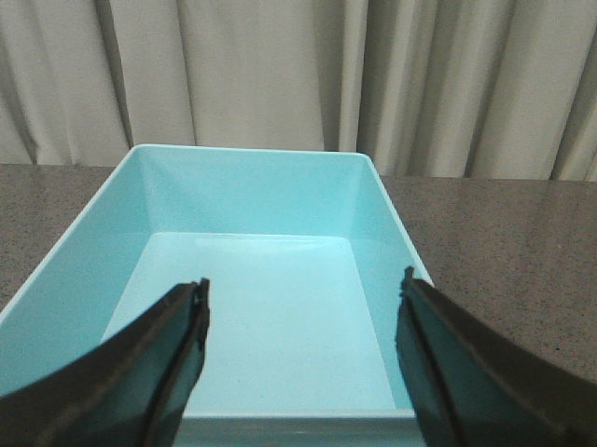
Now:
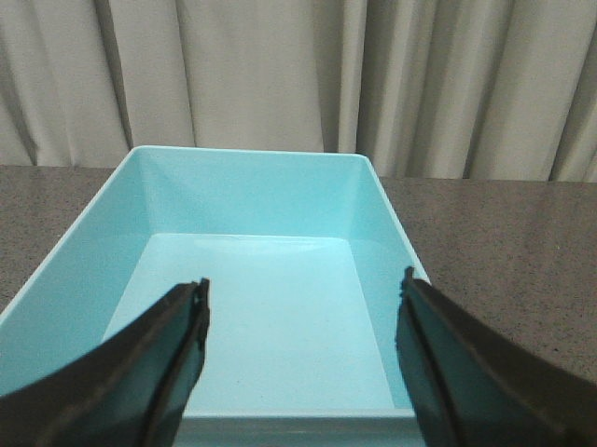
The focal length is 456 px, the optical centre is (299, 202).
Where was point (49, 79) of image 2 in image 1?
[50, 78]
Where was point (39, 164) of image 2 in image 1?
[39, 163]
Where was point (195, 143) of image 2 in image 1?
[195, 142]
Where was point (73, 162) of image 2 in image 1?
[73, 161]
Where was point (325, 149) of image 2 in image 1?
[325, 148]
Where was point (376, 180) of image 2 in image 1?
[377, 179]
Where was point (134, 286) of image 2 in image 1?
[135, 285]
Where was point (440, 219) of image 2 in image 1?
[441, 218]
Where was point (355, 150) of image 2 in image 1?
[356, 149]
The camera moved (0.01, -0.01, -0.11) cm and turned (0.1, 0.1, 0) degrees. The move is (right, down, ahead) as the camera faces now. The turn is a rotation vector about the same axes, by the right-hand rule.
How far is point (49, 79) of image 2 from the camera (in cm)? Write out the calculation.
In image 1: (50, 78)
Lens distortion: small
Corrected for the turn = (50, 78) rotated by (-0.1, -0.1, 0) degrees = (49, 79)
Parallax in x = 49 - 49 = 0 px, too small to triangulate
Estimated depth ≈ 60.9 cm
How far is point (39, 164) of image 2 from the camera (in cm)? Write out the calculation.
In image 1: (39, 163)
Lens distortion: small
Corrected for the turn = (39, 163) rotated by (-0.1, -0.1, 0) degrees = (38, 164)
Parallax in x = 38 - 39 = -1 px, too small to triangulate
Estimated depth ≈ 66.4 cm
